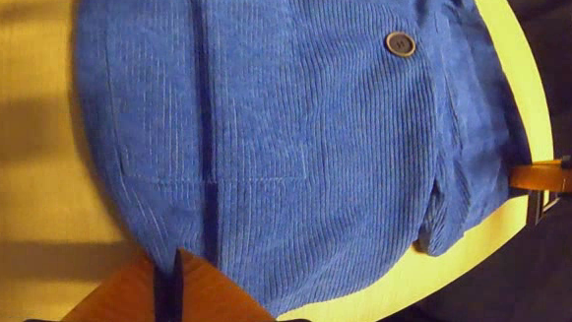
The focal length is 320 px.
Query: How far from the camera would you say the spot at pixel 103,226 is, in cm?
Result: About 12.9 centimetres
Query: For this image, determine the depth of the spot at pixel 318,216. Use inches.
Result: About 7.1 inches
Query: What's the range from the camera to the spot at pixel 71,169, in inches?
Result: About 4.8 inches
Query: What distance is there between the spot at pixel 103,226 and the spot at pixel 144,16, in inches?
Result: About 5.0 inches
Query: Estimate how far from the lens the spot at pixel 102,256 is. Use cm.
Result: About 12.8 centimetres
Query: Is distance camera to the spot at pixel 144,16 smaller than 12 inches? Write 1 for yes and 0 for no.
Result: 1
